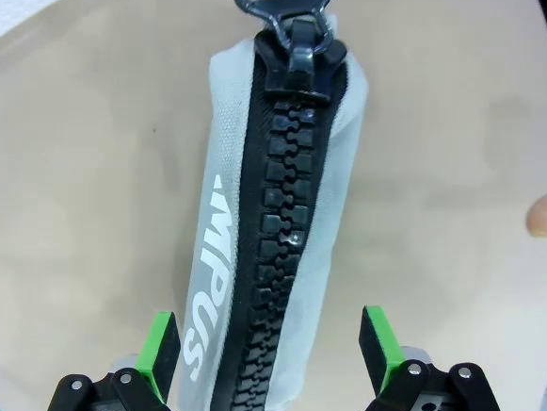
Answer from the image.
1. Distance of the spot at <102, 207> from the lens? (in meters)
around 0.199 m
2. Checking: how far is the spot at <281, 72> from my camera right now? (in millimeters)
around 107 mm
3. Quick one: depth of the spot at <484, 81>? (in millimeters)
around 184 mm
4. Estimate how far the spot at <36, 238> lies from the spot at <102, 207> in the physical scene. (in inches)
around 2.6 in
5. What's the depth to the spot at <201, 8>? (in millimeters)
around 175 mm
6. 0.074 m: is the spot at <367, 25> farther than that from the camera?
yep
